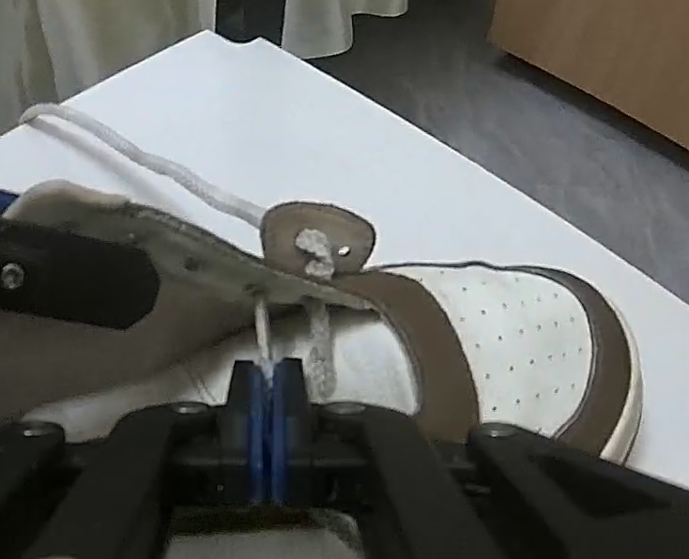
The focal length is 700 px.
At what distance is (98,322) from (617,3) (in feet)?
2.900

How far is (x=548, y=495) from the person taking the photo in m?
0.073

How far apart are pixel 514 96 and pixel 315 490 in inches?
38.87

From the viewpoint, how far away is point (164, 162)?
307 millimetres

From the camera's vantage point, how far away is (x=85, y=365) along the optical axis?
0.536 ft

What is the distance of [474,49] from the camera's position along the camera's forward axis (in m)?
1.050

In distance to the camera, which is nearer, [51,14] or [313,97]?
[313,97]

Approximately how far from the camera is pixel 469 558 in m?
0.063

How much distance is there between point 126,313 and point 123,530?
8.8 centimetres

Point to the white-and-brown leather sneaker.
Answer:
(506,348)

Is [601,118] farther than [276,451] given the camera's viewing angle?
Yes

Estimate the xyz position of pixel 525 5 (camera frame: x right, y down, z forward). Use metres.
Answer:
(0.263, -0.379, 0.914)

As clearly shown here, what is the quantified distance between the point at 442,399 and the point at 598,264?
0.163 metres

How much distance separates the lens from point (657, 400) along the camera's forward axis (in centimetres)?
26.5

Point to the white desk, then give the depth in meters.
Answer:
(468,188), 0.321 meters

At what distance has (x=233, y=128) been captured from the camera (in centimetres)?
32.7

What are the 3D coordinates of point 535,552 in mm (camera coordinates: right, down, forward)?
(21, 29, 69)

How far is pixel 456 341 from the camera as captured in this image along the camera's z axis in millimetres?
183

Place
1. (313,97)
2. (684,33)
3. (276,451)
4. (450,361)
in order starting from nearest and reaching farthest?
1. (276,451)
2. (450,361)
3. (313,97)
4. (684,33)
